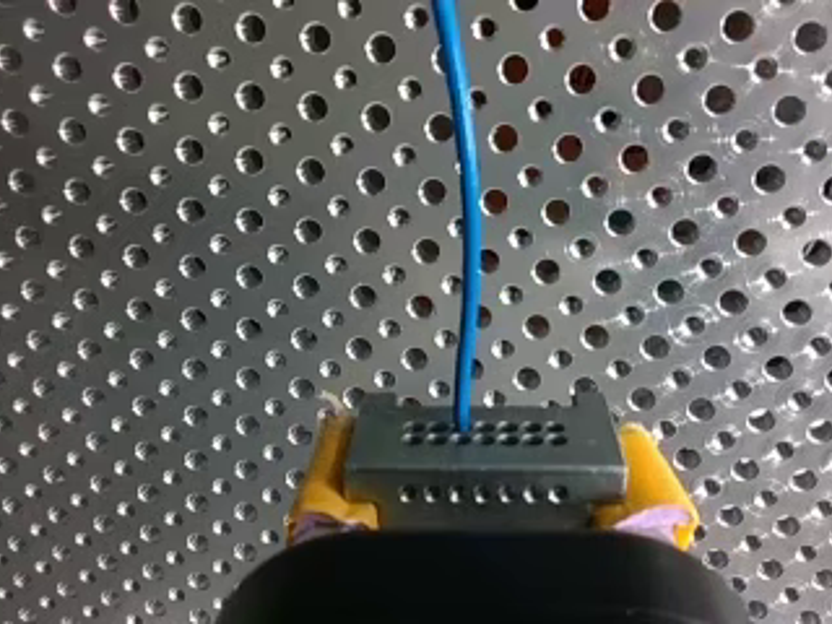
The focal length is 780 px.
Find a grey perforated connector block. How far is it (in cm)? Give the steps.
Pixel: (518, 474)
Edge pixels: (347, 460), (622, 460)
Apparent size = 622 - 347 = 275 px
Actual size ≈ 4.1 cm
Distance from the camera = focal length · actual size / apparent size = 780 · 4.1 / 275 = 11.6 cm
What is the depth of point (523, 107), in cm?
23.6
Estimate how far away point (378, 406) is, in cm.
13.0
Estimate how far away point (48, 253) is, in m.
0.276
